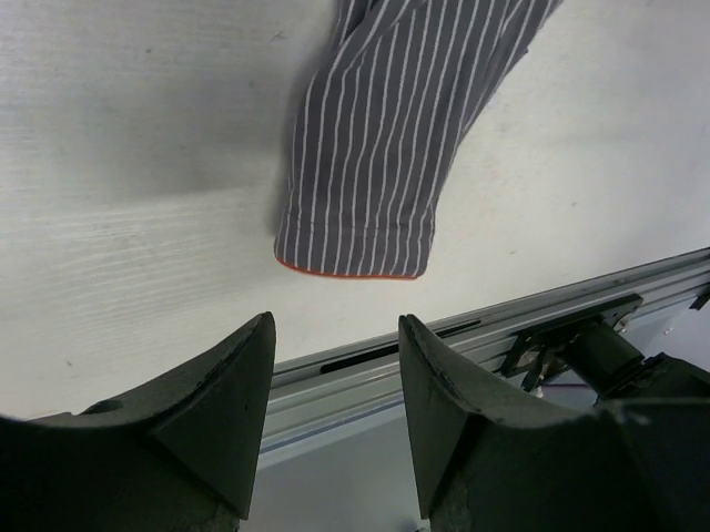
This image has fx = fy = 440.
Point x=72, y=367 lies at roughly 20.9 cm from the camera.
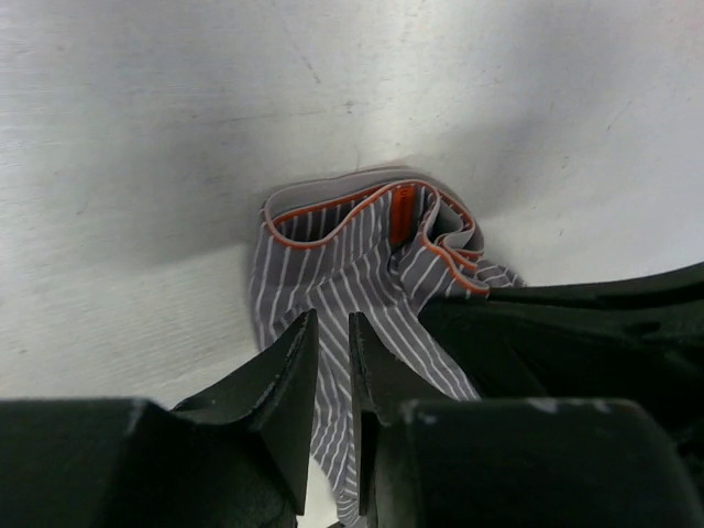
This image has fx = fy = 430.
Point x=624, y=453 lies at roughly 3.1 cm from the camera.
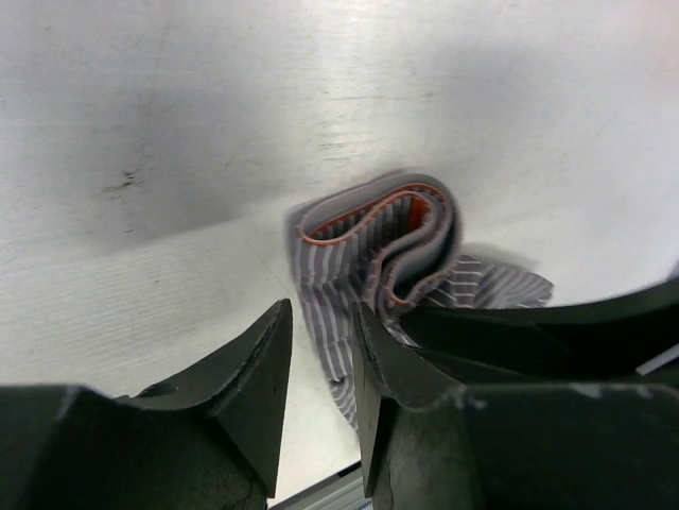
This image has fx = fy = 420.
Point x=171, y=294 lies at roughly 18.1 cm from the camera.
